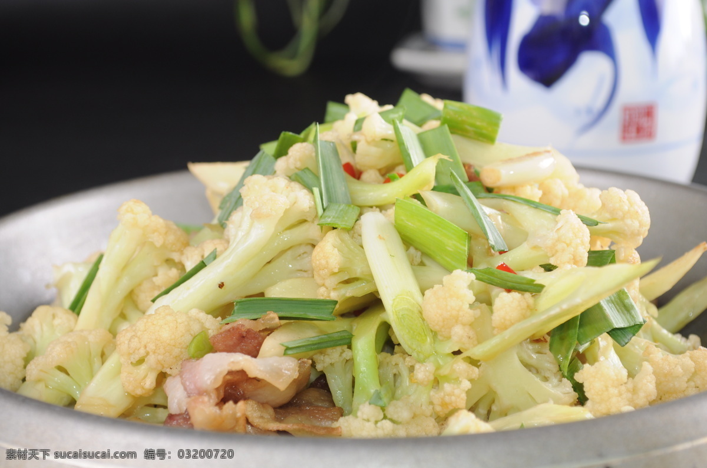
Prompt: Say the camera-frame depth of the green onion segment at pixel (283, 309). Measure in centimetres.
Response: about 31.9 cm

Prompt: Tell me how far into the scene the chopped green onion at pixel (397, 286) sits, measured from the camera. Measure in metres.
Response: about 0.315 m

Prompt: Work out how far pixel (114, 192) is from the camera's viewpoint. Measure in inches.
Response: about 17.8 in

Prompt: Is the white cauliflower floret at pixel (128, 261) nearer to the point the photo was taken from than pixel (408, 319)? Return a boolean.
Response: false

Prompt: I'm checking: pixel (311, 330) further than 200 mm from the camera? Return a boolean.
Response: true

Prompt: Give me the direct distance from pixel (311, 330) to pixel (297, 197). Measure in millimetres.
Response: about 45 mm

